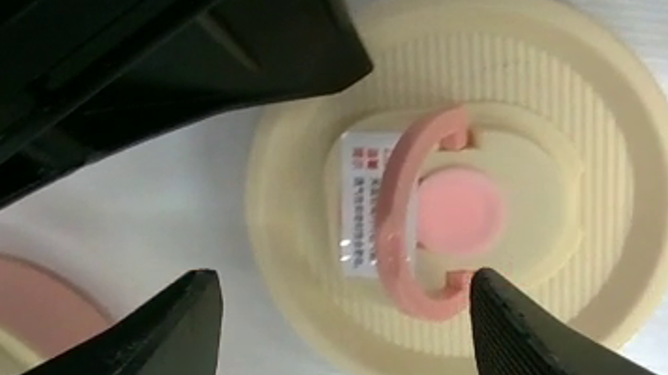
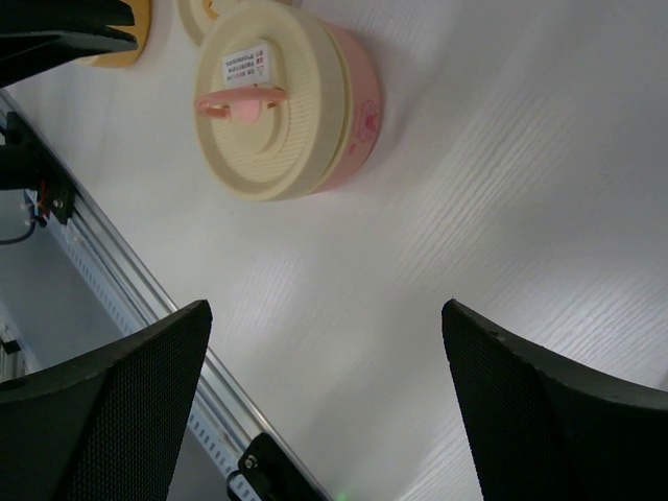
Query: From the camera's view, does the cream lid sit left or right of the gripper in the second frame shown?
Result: Left.
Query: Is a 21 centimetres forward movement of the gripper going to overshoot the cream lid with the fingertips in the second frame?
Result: Yes.
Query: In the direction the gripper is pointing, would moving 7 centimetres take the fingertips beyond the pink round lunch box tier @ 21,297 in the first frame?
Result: Yes.
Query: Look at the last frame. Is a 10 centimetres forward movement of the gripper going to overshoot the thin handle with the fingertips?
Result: No.
